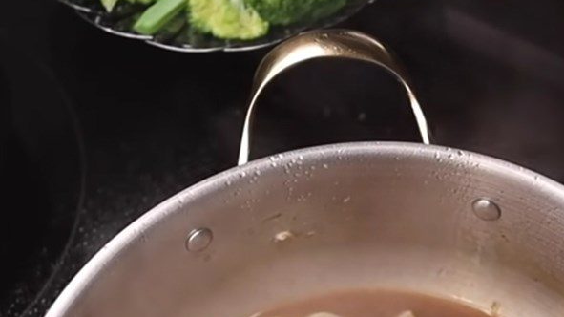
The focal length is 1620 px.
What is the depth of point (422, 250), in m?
0.885
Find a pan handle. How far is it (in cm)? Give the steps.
Location: (319, 51)
Edges: (254, 81), (399, 60)
Size in pixels = sqrt((399 - 254)^2 + (81 - 60)^2) = 147 px
Real size ≈ 7.3 cm
Depth = focal length * real size / size in pixels = 1620 * 7.3 / 147 = 80.4 cm
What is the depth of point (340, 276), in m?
0.895
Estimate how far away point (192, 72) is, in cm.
97.5
